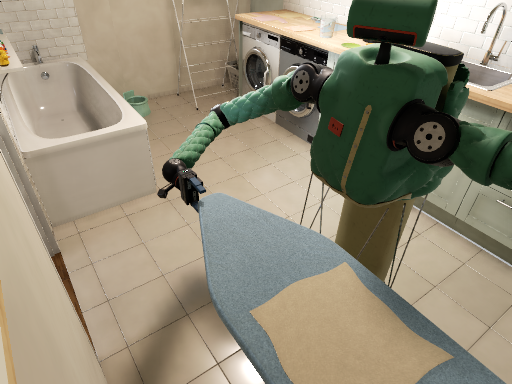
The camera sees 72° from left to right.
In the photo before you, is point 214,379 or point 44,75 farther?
point 44,75

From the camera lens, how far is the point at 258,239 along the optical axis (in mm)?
963

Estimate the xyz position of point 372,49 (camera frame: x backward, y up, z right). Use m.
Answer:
(-1.052, 0.427, 0.349)

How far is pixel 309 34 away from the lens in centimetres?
277.7

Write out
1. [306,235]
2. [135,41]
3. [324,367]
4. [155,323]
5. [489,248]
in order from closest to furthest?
[324,367]
[306,235]
[155,323]
[489,248]
[135,41]

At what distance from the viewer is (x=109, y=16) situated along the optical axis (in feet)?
10.923

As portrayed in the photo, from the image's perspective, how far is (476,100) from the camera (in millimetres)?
1847

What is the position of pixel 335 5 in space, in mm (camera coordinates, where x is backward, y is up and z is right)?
(-3127, 1661, 708)

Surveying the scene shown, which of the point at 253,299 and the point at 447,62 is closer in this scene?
the point at 253,299

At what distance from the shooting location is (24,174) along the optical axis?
68.55 inches

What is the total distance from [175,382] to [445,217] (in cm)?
192.2

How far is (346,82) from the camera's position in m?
1.057

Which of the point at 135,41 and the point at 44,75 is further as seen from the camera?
the point at 135,41

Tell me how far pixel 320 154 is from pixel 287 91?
26.1cm

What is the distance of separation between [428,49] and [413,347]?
0.825 meters

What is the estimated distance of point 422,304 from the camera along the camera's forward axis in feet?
6.081

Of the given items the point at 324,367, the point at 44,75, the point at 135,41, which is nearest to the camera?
the point at 324,367

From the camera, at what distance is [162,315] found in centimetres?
175.8

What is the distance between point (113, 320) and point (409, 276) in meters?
1.608

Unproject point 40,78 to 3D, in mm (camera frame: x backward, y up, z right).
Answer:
(-3166, 1024, -1943)

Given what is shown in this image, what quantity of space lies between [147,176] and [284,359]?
6.538 ft

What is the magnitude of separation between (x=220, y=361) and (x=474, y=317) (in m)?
1.303

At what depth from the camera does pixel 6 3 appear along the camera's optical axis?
2858 mm
